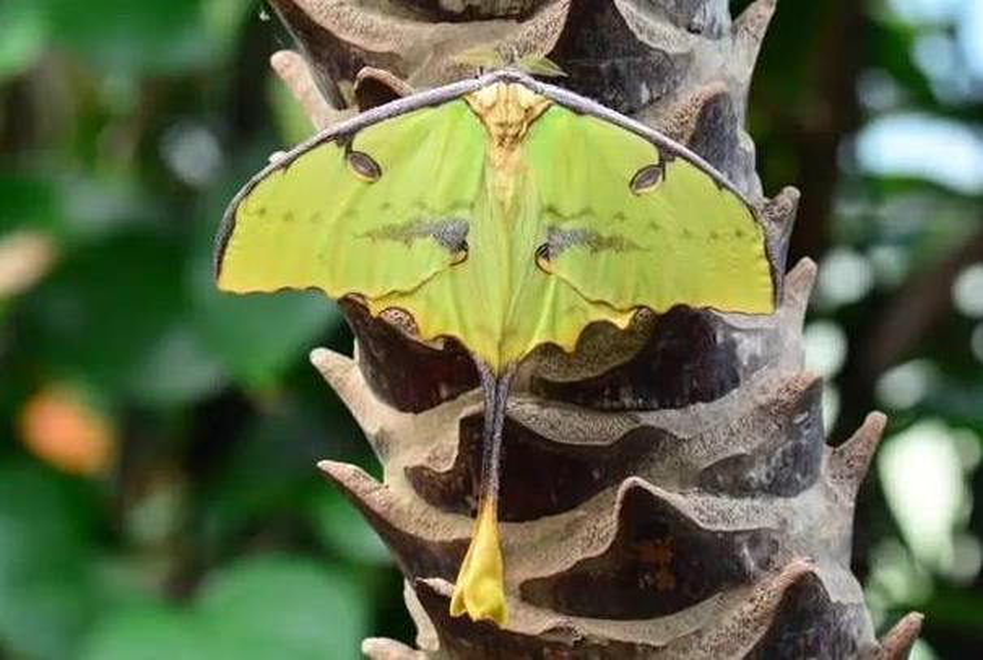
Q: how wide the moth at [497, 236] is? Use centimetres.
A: 11.0
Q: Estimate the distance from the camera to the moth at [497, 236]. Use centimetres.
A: 58.3
